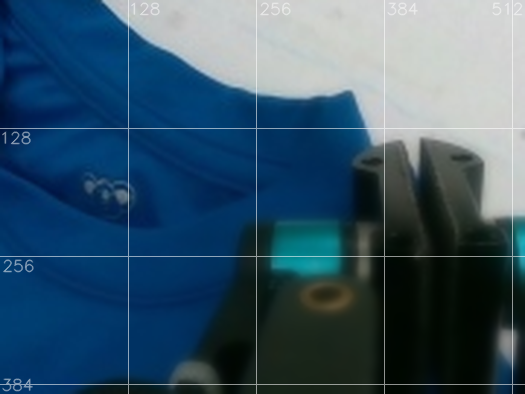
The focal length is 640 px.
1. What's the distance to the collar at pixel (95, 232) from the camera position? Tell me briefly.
The depth of the collar at pixel (95, 232) is 175 mm.
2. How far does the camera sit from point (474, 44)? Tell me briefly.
The camera sees point (474, 44) at a depth of 195 mm.
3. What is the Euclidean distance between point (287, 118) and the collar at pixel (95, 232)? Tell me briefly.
Point (287, 118) and the collar at pixel (95, 232) are 59 mm apart.
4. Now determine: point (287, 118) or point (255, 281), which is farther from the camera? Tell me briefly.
Of point (287, 118) and point (255, 281), the more distant from the viewpoint is point (287, 118).
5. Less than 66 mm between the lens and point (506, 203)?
No.
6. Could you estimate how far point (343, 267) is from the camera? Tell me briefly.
Relative to the camera, point (343, 267) sits at a depth of 85 mm.
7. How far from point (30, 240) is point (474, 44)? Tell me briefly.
Point (474, 44) and point (30, 240) are 143 mm apart.
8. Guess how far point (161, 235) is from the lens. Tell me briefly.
Point (161, 235) sits 170 mm from the camera.
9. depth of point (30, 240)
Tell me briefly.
The camera sees point (30, 240) at a depth of 181 mm.
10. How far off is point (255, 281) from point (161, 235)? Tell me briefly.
From point (161, 235) to point (255, 281) it is 89 mm.
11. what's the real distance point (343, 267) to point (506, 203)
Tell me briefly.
The Euclidean distance from point (343, 267) to point (506, 203) measures 94 mm.
